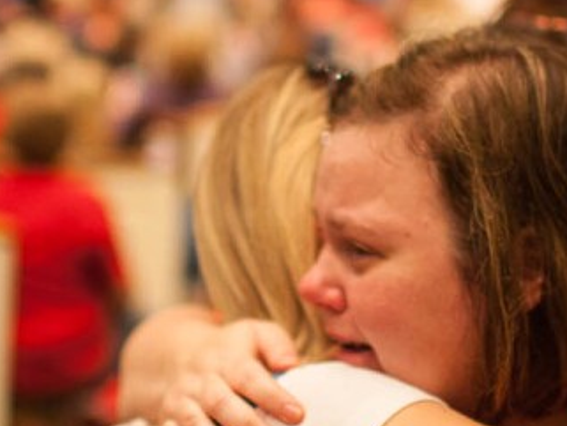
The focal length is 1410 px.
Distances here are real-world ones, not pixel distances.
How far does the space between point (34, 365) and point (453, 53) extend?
406 centimetres

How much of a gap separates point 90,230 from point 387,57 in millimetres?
3716

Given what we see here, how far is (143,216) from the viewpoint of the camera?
645 cm

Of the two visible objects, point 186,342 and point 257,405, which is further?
point 186,342

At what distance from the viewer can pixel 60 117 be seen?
16.4ft

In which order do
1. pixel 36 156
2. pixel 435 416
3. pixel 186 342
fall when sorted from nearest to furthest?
pixel 435 416, pixel 186 342, pixel 36 156

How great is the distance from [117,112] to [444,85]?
6351 mm

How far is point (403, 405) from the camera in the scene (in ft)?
3.81

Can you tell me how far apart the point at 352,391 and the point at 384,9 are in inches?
405

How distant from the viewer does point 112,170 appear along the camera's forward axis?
641 cm

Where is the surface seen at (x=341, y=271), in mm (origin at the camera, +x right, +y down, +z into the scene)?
(51, 51, 1249)

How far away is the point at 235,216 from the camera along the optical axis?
145 centimetres

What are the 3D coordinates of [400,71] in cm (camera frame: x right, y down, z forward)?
(11, -13, 128)

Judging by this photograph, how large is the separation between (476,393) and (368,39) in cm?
739

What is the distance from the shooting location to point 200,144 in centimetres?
599

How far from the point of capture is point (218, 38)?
702 cm

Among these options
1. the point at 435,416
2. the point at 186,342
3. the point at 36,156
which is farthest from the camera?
the point at 36,156

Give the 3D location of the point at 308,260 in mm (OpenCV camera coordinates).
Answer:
(25, 47, 1414)

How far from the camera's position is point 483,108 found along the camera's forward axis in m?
1.21

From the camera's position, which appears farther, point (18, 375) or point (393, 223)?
point (18, 375)

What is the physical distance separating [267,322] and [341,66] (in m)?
0.32

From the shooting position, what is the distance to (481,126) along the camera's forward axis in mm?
1204

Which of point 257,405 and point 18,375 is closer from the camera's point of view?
point 257,405
